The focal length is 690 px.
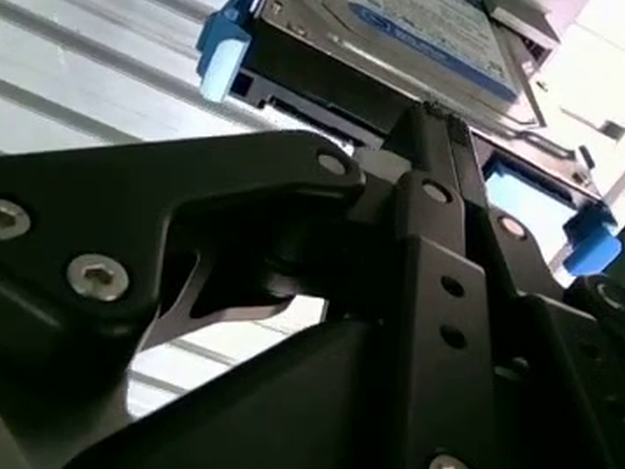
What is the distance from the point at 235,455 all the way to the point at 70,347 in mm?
20

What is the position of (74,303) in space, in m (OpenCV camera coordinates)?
(-0.024, 0.007, 0.072)

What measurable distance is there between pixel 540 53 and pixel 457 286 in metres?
0.20

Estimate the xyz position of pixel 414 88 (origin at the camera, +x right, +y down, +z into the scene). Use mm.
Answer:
(25, -37, 170)

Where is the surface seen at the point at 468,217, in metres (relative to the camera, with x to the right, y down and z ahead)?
(0.029, -0.003, 0.128)

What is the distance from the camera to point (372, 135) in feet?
0.57

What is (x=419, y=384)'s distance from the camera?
0.07 metres

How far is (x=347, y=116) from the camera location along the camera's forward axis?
6.70 inches

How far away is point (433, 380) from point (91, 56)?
296mm

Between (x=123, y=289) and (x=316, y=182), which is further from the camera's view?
(x=316, y=182)

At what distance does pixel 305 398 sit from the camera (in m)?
0.08

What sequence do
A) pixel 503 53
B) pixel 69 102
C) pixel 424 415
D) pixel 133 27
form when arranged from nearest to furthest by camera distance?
pixel 424 415, pixel 503 53, pixel 133 27, pixel 69 102

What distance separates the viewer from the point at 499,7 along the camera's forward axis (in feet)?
0.86

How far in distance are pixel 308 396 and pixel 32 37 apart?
11.81 inches

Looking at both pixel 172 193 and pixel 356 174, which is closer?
pixel 172 193

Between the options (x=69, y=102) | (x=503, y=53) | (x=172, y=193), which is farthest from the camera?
(x=69, y=102)

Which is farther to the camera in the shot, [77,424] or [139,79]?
[139,79]

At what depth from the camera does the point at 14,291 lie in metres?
0.07

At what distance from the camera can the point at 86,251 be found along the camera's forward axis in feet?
0.26

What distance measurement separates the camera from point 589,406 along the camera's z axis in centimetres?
8.0

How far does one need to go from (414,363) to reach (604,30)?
0.28 meters

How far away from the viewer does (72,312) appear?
0.07 m

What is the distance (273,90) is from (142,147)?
0.07 m
